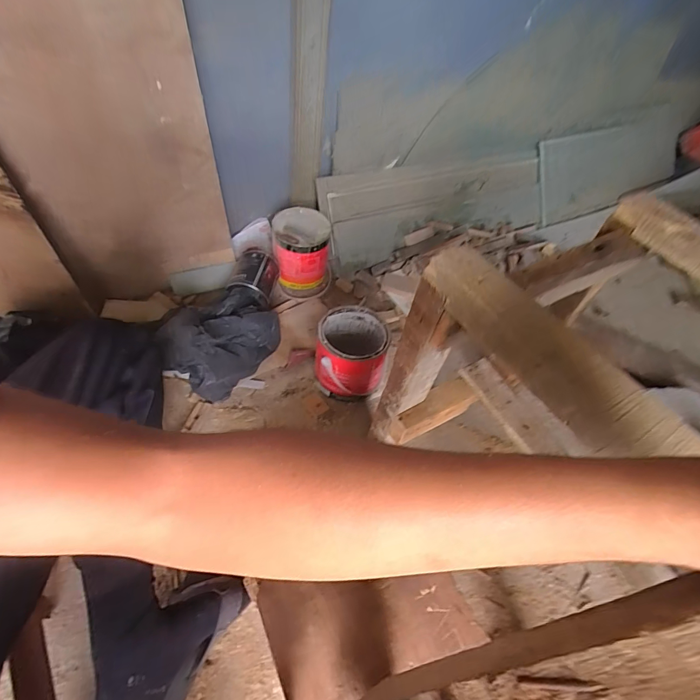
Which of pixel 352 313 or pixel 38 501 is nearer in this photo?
pixel 38 501

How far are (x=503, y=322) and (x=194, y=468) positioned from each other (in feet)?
0.817

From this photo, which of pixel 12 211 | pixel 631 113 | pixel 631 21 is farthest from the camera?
pixel 631 113

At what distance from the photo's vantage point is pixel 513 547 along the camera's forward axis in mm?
171

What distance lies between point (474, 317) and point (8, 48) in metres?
0.810

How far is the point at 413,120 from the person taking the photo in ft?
3.538

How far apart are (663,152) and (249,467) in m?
2.317

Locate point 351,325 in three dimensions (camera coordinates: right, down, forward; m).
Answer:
(0.004, -0.055, 0.865)

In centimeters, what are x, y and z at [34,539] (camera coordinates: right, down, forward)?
(-14.8, 8.9, 17.6)

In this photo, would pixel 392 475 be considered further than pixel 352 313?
No

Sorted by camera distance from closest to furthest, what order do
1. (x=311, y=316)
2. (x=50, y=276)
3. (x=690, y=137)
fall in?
(x=50, y=276)
(x=311, y=316)
(x=690, y=137)

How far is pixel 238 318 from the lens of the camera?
831 millimetres

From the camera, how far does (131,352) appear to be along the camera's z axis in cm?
48.3

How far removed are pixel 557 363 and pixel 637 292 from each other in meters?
1.274

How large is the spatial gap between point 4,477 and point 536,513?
0.230 meters

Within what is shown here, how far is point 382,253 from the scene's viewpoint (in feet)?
3.647

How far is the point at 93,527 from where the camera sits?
181 millimetres

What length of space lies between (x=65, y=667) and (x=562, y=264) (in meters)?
0.876

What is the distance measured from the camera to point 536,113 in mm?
1301

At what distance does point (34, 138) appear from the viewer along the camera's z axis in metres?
0.669

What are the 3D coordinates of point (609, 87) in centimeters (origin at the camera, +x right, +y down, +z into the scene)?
(90.0, -90.8, 130.2)

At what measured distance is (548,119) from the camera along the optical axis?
4.377 ft

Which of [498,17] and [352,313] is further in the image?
[498,17]
